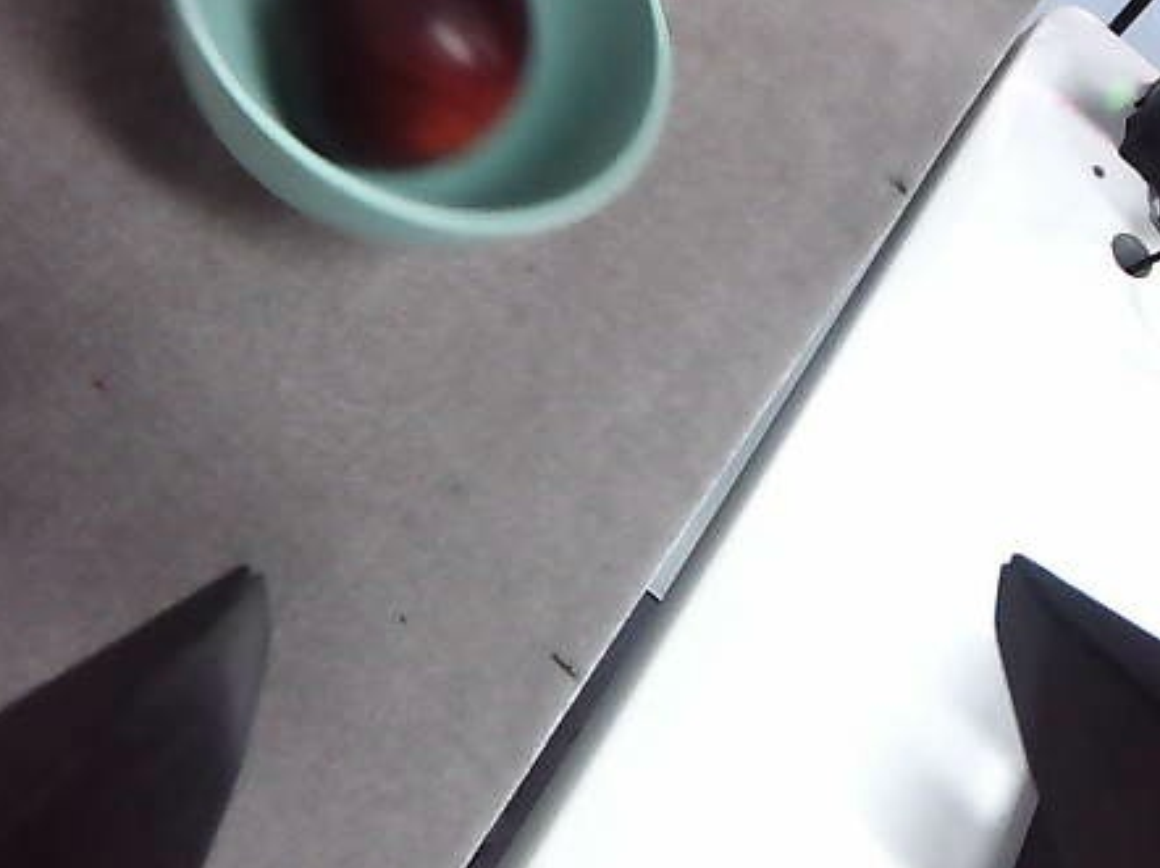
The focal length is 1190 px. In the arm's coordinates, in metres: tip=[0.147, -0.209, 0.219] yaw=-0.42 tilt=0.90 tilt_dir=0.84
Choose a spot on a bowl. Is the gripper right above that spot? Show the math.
Bowl: at (594, 124)
Going straight down, the gripper lands at: (345, 790)
Offset right in the image: about 0.044 m
Offset up in the image: about 0.175 m
Image right, in the arm's axes = (cos(yaw), sin(yaw)) = (cos(-0.42), sin(-0.42)) = (0.913, -0.408)
Image up, in the arm's axes = (-sin(yaw), cos(yaw)) = (0.408, 0.913)
Move = offset right * image right + offset up * image up = 0.044 * (0.913, -0.408) + 0.175 * (0.408, 0.913) = (0.112, 0.142) m
Target = tip + move = (0.147, -0.209) + (0.112, 0.142) = (0.259, -0.067) m
Length of the move = sqrt(0.112^2 + 0.142^2) = 0.181 m
Lined up (within 0.02 m)? 0.181 >= 0.02, so no
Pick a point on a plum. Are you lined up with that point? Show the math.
Plum: at (413, 32)
Going straight down, the gripper lands at: (345, 790)
Offset right in the image: about -0.014 m (measured in the arm's xy plane; from this camera angle, the point appears right of the landing spot)
Offset up in the image: about 0.170 m
Image right, in the arm's axes = (cos(yaw), sin(yaw)) = (cos(-0.42), sin(-0.42)) = (0.913, -0.408)
Image up, in the arm's axes = (-sin(yaw), cos(yaw)) = (0.408, 0.913)
Move = offset right * image right + offset up * image up = -0.014 * (0.913, -0.408) + 0.170 * (0.408, 0.913) = (0.057, 0.161) m
Target = tip + move = (0.147, -0.209) + (0.057, 0.161) = (0.204, -0.048) m
Length of the move = sqrt(0.057^2 + 0.161^2) = 0.171 m
Lined up (within 0.02 m)? 0.171 >= 0.02, so no
